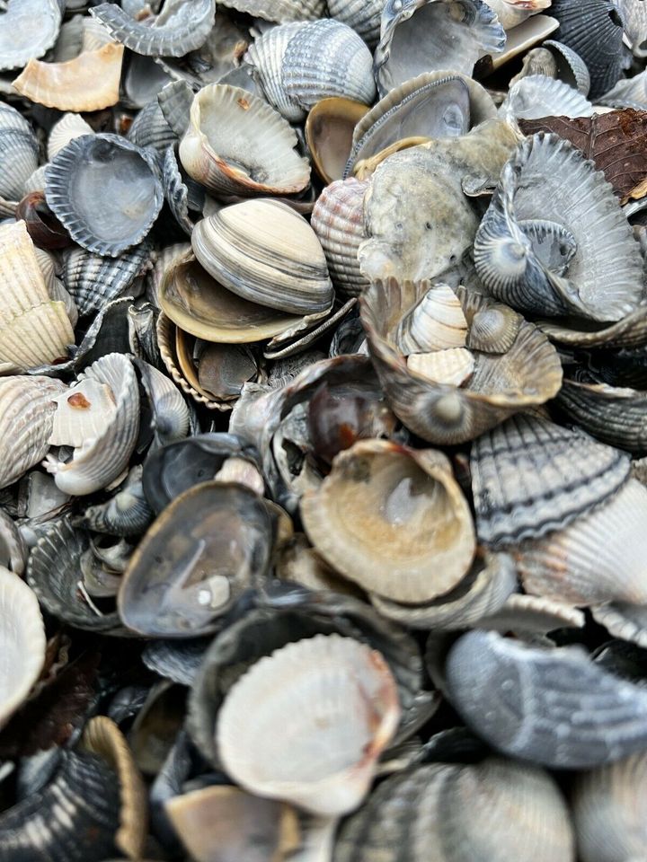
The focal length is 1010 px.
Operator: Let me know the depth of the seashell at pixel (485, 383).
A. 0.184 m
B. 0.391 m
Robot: A
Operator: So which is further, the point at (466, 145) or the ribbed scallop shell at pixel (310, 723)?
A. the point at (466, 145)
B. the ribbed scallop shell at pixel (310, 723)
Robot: A
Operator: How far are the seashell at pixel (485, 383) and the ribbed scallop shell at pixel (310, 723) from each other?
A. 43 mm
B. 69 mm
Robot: B
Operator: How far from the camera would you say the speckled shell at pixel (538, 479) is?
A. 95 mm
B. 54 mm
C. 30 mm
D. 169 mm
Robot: D
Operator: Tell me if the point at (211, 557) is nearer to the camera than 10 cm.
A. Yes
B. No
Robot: B
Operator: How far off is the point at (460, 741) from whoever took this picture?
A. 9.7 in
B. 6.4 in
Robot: B
